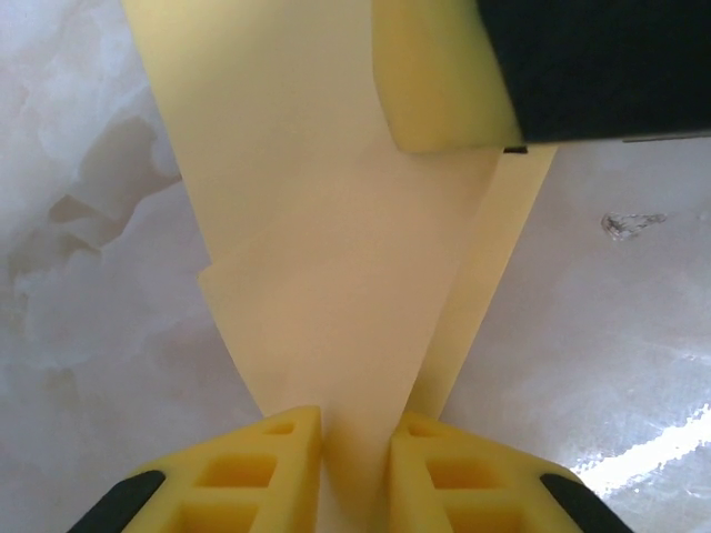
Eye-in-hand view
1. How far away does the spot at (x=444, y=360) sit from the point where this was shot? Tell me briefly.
I'd say 3.9 inches.
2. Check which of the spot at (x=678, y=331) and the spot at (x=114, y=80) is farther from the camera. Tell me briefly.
Looks like the spot at (x=114, y=80).
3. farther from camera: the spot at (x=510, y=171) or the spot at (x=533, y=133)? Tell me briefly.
That would be the spot at (x=510, y=171).
